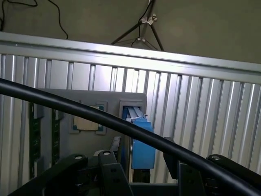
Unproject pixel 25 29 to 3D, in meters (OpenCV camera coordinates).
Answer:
(-0.717, -0.480, 1.079)

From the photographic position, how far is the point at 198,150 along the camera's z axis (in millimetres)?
307

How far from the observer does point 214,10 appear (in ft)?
3.877

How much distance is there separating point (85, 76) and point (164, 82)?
0.144 metres

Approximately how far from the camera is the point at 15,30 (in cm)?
107.7

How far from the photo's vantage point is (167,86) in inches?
11.70

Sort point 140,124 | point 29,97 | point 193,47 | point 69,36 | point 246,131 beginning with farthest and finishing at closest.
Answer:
1. point 193,47
2. point 69,36
3. point 246,131
4. point 140,124
5. point 29,97

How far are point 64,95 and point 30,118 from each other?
64 millimetres

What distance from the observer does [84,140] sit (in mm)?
292

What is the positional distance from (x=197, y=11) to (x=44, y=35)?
111.2 cm

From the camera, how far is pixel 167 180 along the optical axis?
311mm

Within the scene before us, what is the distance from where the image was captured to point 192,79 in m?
0.298

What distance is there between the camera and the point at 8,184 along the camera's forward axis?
0.988 ft

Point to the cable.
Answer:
(81, 112)

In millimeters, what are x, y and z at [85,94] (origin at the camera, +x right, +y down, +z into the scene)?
(-79, -8, 284)

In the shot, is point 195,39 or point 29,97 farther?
point 195,39

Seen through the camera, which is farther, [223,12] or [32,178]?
[223,12]

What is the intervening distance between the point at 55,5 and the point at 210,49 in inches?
45.16
